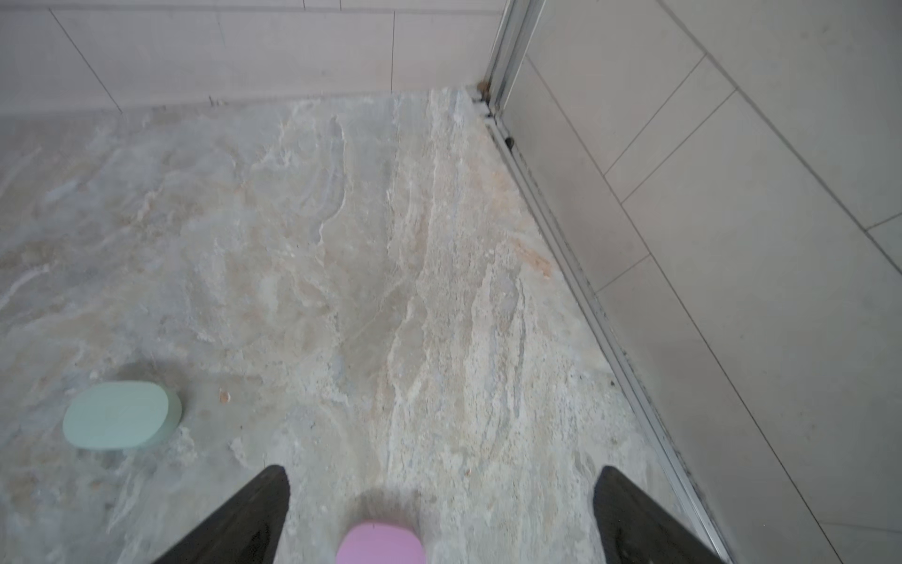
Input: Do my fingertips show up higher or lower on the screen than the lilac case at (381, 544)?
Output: higher
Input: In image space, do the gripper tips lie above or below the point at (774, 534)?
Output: above
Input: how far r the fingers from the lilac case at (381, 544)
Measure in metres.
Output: 0.185 metres
